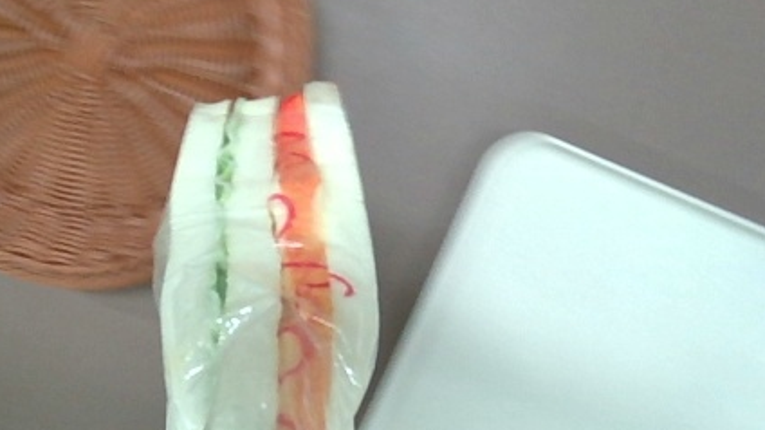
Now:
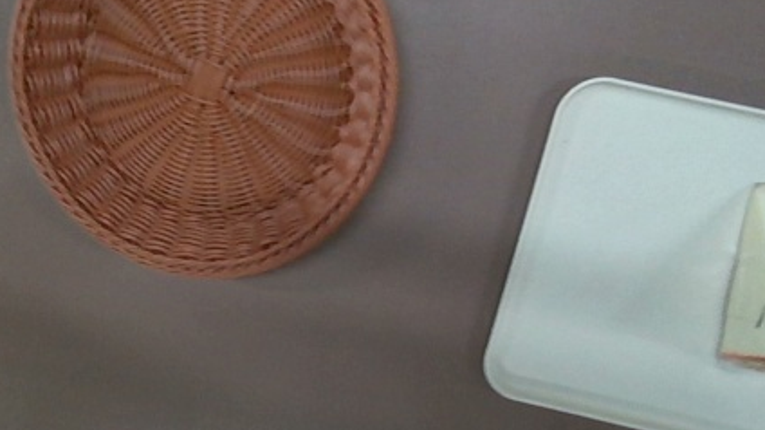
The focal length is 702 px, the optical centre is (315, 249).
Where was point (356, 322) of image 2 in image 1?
hidden
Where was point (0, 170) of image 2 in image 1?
out of view
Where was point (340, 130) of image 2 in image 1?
hidden
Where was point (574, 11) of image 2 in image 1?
[522, 55]
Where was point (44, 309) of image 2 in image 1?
out of view
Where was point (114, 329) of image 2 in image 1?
out of view
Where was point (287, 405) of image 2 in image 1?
out of view
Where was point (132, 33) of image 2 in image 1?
out of view
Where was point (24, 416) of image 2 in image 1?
out of view
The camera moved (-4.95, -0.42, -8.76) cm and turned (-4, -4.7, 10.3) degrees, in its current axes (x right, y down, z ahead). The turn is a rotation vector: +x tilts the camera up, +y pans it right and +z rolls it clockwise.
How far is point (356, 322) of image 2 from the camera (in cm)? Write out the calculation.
Match in image 1: hidden, so can't triangulate
Depth ≈ 59.5 cm
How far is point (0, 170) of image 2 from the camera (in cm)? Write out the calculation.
Match in image 1: out of view, so can't triangulate
Depth ≈ 60.7 cm
